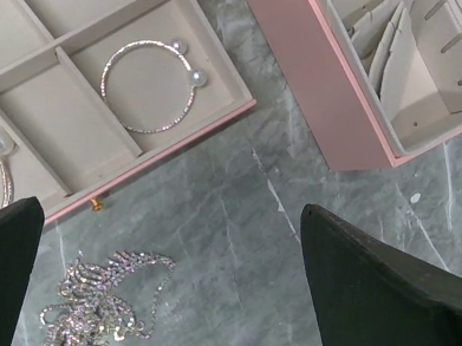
farther from viewpoint the surface at column 341, row 275 vs the beige tray at column 30, row 62: The beige tray at column 30, row 62
the surface at column 371, row 88 depth value: 223 millimetres
viewer distance to the surface at column 324, row 104: 268 millimetres
the surface at column 48, row 145 depth estimate: 271 millimetres
the surface at column 83, row 181 z distance from camera: 275 millimetres
the surface at column 257, row 221 observed depth: 299 millimetres
distance between the surface at column 48, row 145 and the beige tray at column 30, row 62: 51 millimetres
distance camera to the surface at column 213, row 109: 290 millimetres
